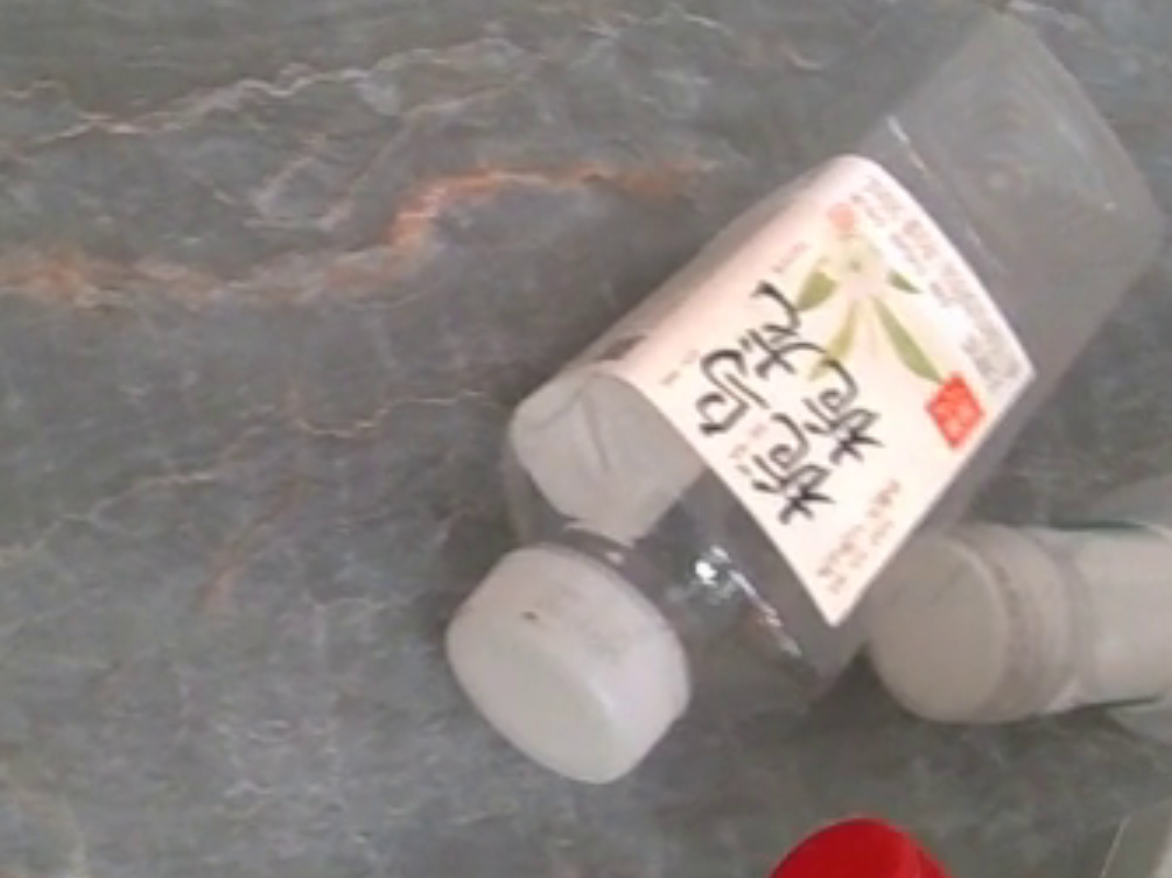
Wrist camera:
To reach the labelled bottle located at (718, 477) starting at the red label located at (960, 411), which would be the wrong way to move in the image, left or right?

right

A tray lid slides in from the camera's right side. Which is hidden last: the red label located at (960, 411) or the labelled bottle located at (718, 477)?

the labelled bottle

